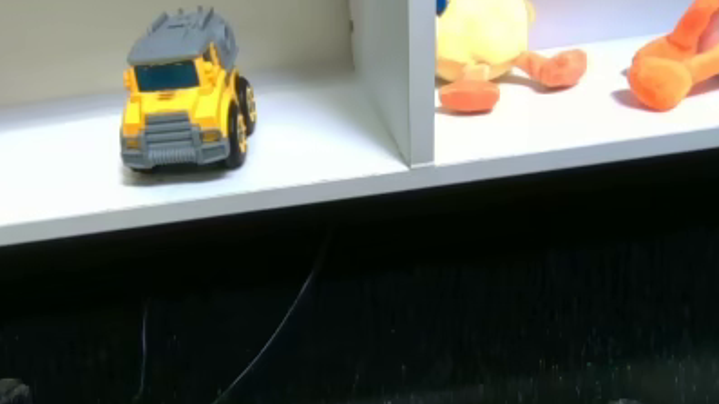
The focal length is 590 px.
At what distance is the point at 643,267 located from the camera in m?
0.370

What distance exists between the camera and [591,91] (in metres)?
0.364

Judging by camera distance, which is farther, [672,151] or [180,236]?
[180,236]

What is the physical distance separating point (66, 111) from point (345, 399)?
0.289 metres

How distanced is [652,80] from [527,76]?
0.236ft

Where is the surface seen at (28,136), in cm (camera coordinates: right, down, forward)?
(-22.1, -4.4, 37.0)

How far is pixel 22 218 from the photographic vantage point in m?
0.275

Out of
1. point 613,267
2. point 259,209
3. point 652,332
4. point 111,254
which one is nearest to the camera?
point 259,209

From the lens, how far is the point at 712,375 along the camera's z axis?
0.296 metres

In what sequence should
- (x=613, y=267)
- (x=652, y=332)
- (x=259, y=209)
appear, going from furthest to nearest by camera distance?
1. (x=613, y=267)
2. (x=652, y=332)
3. (x=259, y=209)

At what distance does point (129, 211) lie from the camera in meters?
0.277

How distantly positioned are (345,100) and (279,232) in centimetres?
10.8

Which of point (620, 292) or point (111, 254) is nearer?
point (620, 292)

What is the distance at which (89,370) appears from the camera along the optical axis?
31.2cm

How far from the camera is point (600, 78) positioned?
1.246 ft

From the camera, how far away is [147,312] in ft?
1.166

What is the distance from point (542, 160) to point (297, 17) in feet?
0.726

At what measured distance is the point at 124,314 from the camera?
1.164 ft

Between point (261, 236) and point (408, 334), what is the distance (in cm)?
14.6

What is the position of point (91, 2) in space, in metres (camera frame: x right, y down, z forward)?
(-0.192, -0.143, 0.410)

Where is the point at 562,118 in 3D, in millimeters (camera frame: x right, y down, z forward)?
(107, -44, 335)

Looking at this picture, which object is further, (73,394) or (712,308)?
(712,308)

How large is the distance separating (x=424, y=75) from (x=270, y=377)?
17.2cm
